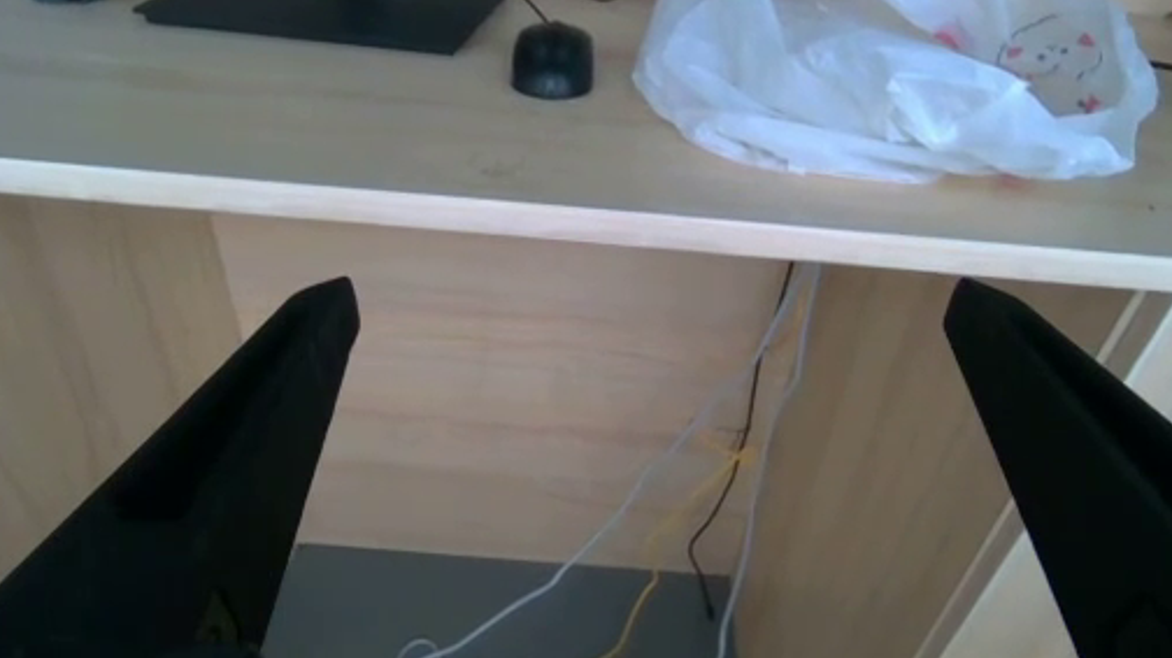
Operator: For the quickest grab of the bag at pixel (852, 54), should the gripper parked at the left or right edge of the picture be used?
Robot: right
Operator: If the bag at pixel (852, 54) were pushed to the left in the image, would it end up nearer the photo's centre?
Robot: yes
